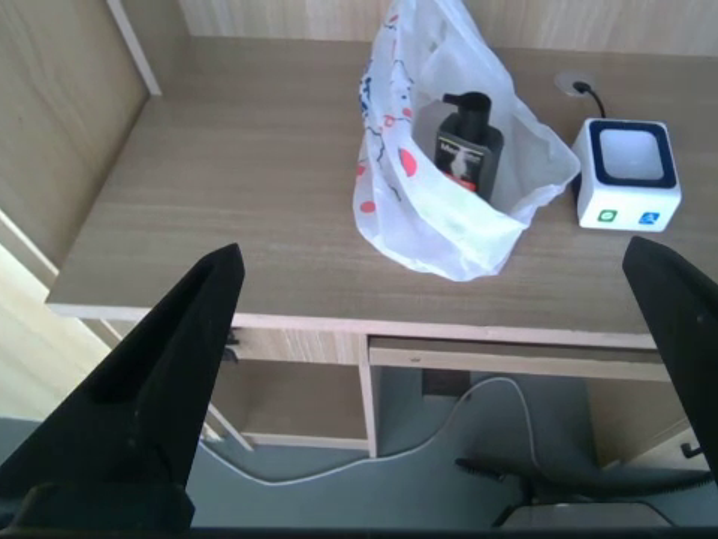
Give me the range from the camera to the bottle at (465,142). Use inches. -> 18.1 inches
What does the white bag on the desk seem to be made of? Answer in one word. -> Plastic
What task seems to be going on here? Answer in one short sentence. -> The gripper seems to be putting an item into a bag or taking it out.
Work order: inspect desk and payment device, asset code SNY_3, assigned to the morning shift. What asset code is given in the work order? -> The asset code is SNY_3.
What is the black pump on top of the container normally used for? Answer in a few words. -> Dispensing liquid
